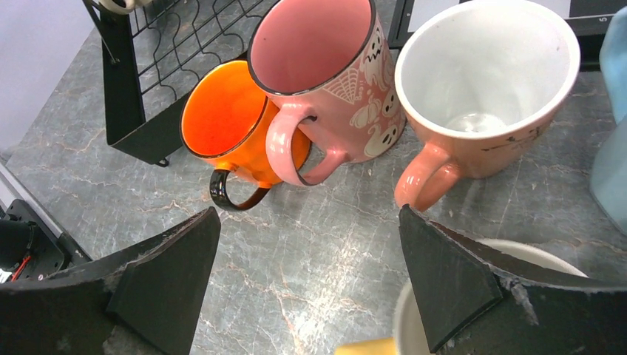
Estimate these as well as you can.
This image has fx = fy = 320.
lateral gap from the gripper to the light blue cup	Right: 15.7 centimeters
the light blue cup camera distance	16.7 centimeters
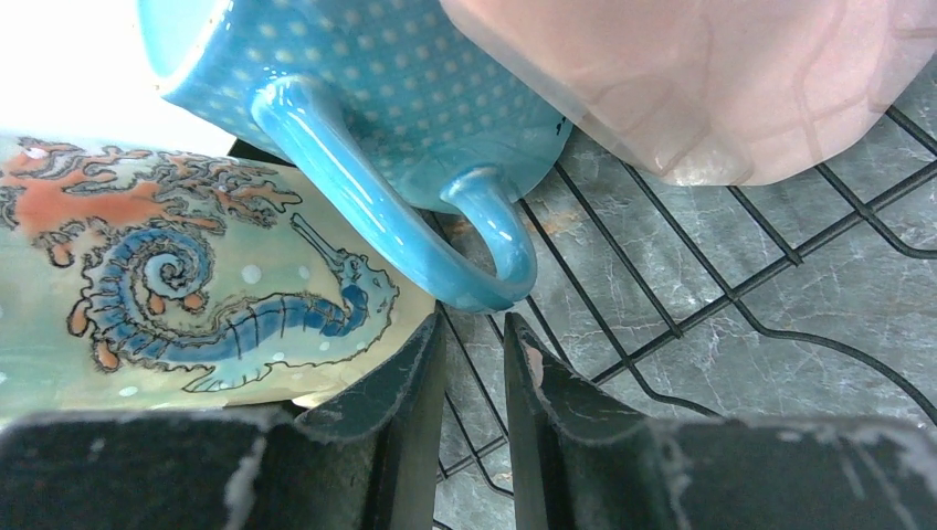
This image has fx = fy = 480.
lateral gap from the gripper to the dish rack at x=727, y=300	Right: 8.2 centimeters
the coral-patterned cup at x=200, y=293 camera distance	12.2 centimeters
